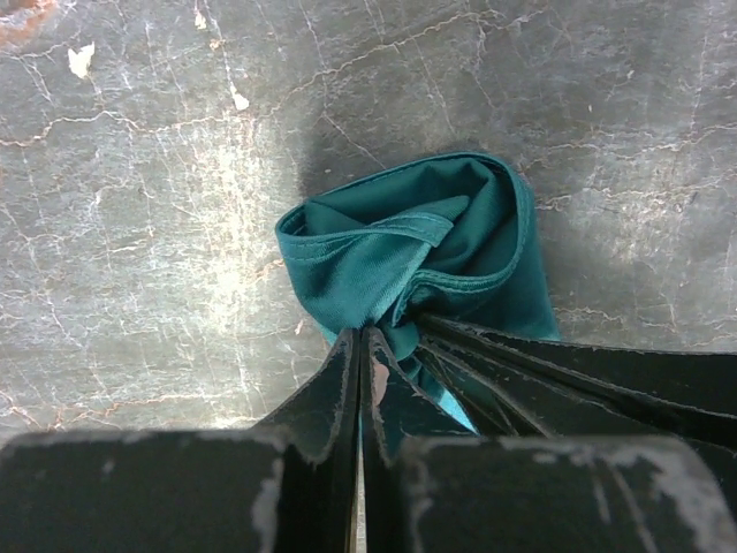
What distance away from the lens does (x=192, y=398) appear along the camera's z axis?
0.206 meters

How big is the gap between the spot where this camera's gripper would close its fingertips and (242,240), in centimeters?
6.0

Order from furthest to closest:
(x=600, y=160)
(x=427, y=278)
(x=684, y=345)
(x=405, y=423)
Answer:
(x=684, y=345)
(x=600, y=160)
(x=427, y=278)
(x=405, y=423)

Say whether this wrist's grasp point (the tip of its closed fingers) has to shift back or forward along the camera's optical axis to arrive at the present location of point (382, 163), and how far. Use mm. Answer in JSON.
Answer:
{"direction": "forward", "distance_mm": 20}

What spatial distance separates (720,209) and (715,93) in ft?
0.143

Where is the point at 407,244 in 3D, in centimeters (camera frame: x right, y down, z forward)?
(1.1, -0.9, 14.5)

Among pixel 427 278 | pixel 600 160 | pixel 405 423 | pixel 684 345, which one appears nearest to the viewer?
pixel 405 423

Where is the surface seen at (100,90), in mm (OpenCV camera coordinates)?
(-83, -58, 153)

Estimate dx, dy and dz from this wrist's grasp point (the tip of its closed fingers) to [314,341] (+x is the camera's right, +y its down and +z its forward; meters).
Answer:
(-0.019, 0.007, 0.049)

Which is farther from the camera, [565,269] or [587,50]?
[565,269]

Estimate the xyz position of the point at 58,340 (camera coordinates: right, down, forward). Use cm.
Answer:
(-11.9, 2.5, 19.0)

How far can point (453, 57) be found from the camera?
0.514 feet

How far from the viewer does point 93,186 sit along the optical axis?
16.6cm

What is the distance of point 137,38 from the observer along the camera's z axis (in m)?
0.148

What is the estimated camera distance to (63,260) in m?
0.176

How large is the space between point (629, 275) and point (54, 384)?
0.764ft

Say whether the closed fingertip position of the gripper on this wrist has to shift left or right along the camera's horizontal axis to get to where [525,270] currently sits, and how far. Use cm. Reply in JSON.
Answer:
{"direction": "right", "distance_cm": 5.6}

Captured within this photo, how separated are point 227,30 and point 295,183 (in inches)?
1.99

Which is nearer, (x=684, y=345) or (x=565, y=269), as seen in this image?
(x=565, y=269)

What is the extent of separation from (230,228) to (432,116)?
0.079 metres

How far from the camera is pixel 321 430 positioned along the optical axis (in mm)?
77

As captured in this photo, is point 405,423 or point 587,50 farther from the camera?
point 587,50

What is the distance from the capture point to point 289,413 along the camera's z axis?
0.283 feet

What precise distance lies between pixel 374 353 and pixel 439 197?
0.221 feet

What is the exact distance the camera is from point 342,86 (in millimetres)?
158

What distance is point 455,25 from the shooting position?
0.501ft

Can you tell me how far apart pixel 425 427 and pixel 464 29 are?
127 millimetres
